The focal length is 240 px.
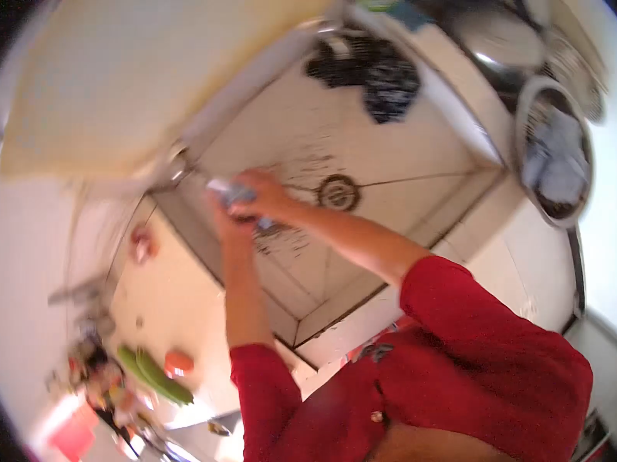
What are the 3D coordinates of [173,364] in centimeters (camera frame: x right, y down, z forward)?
(-45.3, 43.4, 59.6)

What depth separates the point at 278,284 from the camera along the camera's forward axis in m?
0.649

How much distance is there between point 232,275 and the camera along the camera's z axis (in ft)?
1.289

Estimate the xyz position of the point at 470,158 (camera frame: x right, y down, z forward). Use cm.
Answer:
(41.4, -19.1, 48.4)

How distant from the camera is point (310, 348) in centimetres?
54.6

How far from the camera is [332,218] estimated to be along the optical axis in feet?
1.193

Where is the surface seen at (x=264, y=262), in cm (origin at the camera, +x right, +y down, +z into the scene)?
(-12.0, 8.7, 63.8)

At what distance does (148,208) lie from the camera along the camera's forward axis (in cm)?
50.2

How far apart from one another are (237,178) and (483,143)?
53.8 cm

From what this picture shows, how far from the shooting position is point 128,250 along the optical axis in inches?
20.68

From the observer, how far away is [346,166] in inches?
22.47

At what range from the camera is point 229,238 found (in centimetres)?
42.2

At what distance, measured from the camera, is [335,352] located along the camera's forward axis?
543 mm
